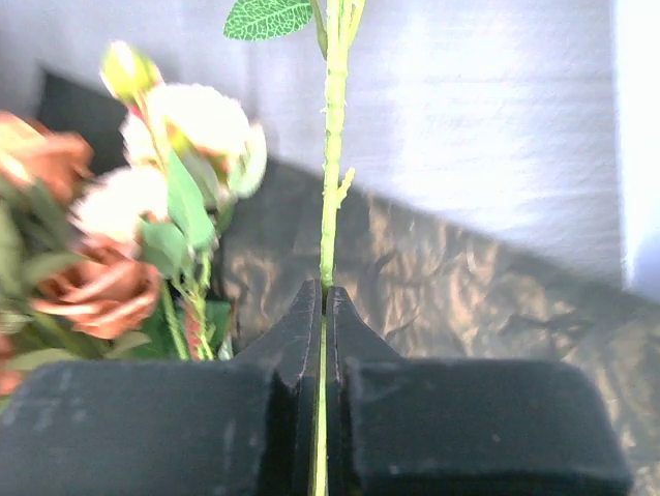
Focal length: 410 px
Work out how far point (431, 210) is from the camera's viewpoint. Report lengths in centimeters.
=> 27.9 centimeters
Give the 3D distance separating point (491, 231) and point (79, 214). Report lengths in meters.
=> 0.249 meters
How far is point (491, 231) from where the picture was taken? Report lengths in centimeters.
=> 28.5 centimeters
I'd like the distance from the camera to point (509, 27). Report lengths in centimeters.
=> 28.3 centimeters
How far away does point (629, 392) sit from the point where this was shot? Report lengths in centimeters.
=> 28.1 centimeters
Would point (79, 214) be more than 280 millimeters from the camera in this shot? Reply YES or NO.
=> NO
